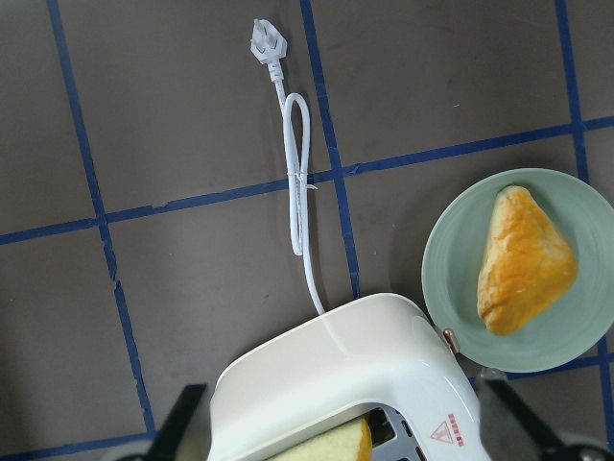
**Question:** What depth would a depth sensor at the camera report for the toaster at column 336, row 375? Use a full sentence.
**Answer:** Looking through the camera, the toaster at column 336, row 375 is about 316 mm away.

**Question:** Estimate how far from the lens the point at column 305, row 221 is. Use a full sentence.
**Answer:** The estimated depth of the point at column 305, row 221 from the camera is 437 mm.

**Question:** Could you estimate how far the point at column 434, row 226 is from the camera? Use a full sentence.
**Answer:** From where the picture was taken, the point at column 434, row 226 is about 420 mm away.

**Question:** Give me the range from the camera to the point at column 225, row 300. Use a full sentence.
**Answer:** In camera coordinates, the point at column 225, row 300 has a depth of 463 mm.

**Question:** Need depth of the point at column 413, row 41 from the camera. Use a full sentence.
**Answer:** The camera is separated from the point at column 413, row 41 by 427 mm.

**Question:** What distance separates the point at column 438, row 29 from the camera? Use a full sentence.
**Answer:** In camera coordinates, the point at column 438, row 29 has a depth of 425 mm.

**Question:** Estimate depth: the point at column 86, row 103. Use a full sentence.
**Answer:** The camera's distance to the point at column 86, row 103 comes out to 442 mm.

